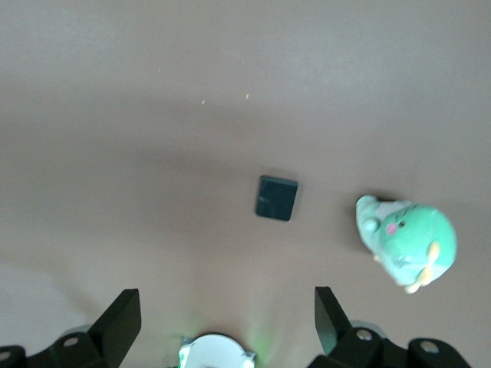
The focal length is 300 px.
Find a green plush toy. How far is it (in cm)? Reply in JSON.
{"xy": [410, 238], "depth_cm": 41.6}
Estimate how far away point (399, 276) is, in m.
0.44
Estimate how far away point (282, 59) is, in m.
0.51
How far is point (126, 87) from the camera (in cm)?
55.7
